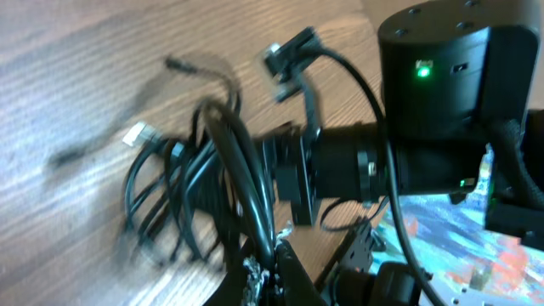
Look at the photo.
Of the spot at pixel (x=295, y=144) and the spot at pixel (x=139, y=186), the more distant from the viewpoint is the spot at pixel (x=139, y=186).
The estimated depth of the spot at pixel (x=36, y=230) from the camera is 26 cm.
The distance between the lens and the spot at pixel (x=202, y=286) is 35 cm.
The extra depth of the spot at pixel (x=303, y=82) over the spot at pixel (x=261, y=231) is 12 cm.
